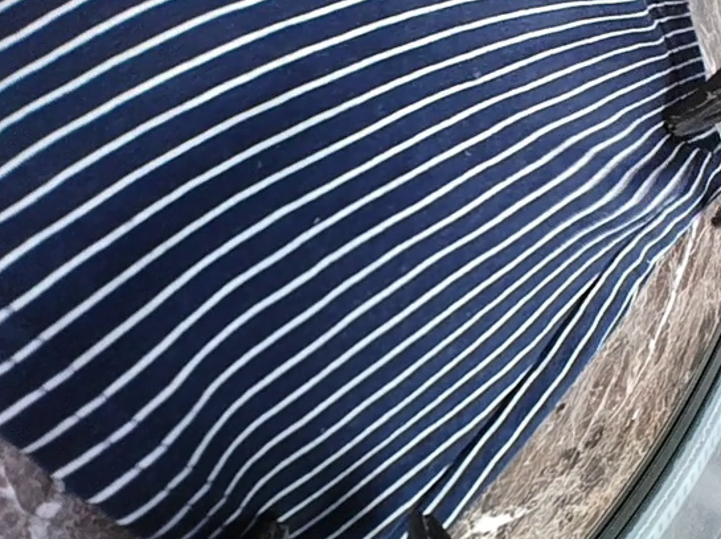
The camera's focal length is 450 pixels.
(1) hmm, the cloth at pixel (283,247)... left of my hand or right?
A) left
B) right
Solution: A
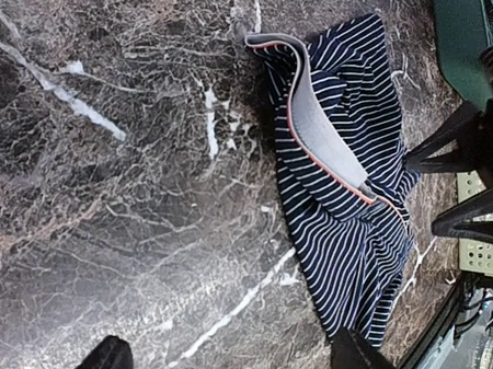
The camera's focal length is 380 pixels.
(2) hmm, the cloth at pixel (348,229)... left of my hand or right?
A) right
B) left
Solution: A
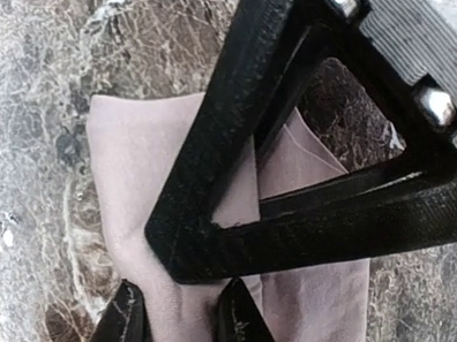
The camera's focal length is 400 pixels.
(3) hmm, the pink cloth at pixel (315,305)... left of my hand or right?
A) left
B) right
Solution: B
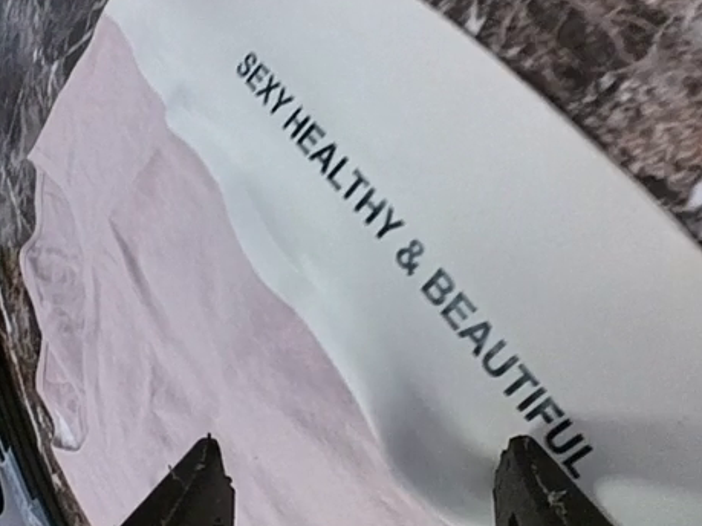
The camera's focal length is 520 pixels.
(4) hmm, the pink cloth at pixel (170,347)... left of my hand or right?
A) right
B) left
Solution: B
